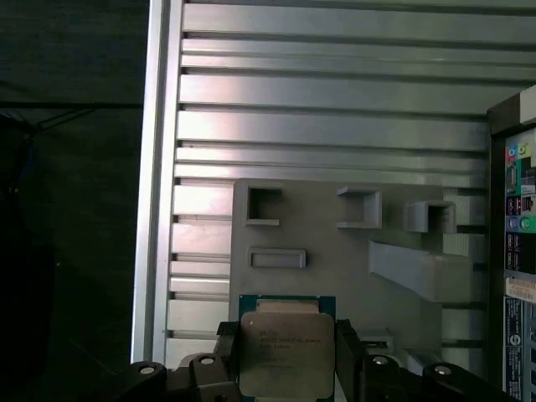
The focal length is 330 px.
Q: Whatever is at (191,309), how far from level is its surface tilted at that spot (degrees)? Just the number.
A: 0
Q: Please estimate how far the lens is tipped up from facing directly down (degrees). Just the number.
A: 4
